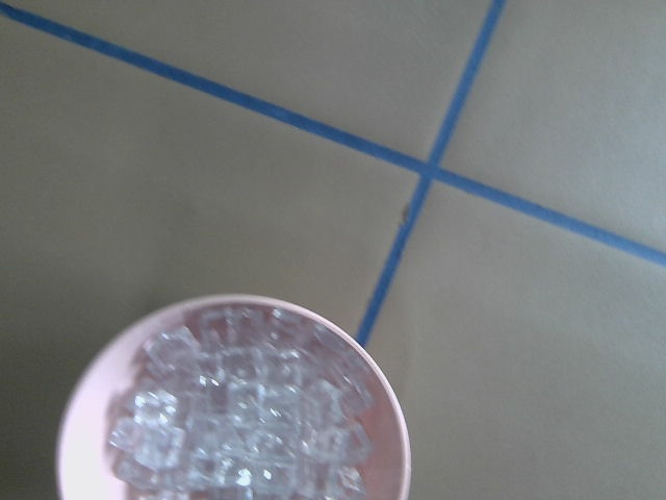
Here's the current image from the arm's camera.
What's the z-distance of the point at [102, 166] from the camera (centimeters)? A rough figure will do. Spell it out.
thirty-six centimetres
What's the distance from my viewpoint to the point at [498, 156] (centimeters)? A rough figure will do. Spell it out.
thirty-seven centimetres
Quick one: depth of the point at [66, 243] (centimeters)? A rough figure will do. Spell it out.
thirty-seven centimetres
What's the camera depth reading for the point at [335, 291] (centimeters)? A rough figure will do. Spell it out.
thirty-seven centimetres
